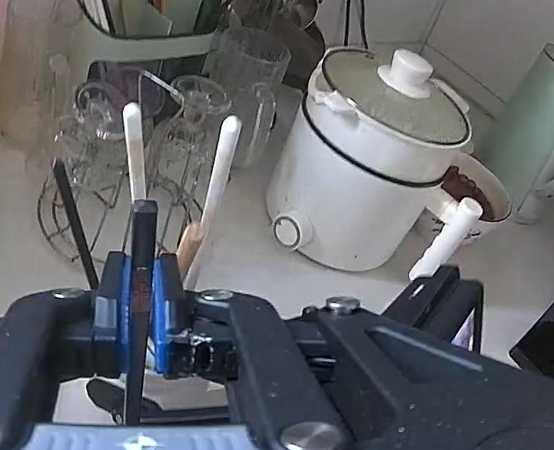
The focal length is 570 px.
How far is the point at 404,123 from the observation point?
1.692 feet

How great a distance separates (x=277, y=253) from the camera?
60.9 cm

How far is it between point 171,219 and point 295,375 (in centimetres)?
51.3

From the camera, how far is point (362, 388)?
8.5cm

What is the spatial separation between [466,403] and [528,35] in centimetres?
111.8

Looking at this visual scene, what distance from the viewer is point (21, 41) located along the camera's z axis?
503 millimetres

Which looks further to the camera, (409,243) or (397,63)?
(409,243)

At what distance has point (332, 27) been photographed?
930 mm

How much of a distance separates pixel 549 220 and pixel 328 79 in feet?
1.831

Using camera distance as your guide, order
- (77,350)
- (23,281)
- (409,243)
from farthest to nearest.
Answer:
1. (409,243)
2. (23,281)
3. (77,350)

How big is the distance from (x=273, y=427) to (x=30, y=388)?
0.107 ft

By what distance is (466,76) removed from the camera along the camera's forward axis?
1139 millimetres

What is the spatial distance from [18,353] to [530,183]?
0.836 metres

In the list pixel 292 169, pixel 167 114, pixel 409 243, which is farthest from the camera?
pixel 409 243

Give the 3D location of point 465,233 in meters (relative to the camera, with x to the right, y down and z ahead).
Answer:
(0.193, 0.014, 0.567)

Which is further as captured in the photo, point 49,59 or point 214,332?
point 49,59

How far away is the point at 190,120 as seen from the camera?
544 mm

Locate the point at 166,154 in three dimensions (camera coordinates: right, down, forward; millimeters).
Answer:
(-108, -69, 553)

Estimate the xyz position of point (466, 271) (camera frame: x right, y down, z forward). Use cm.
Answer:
(24.3, 6.4, 70.5)

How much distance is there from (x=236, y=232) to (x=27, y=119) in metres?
0.253

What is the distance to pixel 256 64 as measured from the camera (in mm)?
573

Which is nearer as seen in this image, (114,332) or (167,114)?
(114,332)

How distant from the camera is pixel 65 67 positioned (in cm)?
50.4
